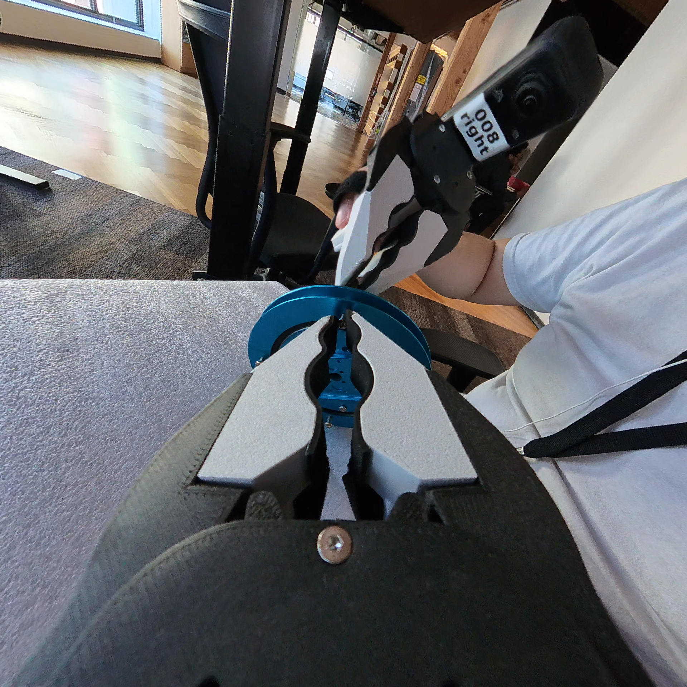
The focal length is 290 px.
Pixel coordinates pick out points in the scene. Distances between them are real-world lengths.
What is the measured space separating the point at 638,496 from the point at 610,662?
0.26m

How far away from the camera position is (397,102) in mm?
4293

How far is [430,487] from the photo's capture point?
6.3cm

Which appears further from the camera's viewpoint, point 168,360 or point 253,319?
point 253,319

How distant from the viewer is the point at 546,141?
3.52 meters

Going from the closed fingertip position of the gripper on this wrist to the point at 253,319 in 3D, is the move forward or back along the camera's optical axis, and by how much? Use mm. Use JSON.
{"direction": "forward", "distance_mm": 141}

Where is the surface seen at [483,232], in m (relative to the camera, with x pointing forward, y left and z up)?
(3.703, -1.800, 1.432)

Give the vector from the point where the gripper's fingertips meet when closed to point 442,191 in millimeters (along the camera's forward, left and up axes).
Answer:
(53, -71, 94)

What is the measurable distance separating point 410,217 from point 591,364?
0.23 meters

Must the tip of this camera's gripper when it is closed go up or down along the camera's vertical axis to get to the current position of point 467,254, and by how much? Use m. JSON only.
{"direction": "up", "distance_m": 0.109}

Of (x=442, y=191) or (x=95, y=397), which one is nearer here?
(x=95, y=397)

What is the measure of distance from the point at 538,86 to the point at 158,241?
1756 millimetres

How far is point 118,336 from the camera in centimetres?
21.9

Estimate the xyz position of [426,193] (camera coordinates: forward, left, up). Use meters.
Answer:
(0.208, -0.060, 0.108)

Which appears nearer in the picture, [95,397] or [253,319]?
[95,397]

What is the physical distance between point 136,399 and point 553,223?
3692mm

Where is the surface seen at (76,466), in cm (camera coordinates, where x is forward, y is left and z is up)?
(15.4, 14.2, -6.6)

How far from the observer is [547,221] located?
2.95 metres

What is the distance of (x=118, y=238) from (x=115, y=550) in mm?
1792

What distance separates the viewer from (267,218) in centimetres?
78.9

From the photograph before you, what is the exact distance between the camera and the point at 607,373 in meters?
0.26

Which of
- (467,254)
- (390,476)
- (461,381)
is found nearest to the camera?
(390,476)

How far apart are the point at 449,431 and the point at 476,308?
266.5 cm

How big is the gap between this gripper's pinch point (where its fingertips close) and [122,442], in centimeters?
14.9

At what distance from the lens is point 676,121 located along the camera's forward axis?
207.9 cm

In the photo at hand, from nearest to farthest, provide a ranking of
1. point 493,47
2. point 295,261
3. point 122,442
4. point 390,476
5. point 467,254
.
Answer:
point 390,476 → point 122,442 → point 467,254 → point 295,261 → point 493,47

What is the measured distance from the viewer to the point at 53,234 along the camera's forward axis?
1256mm
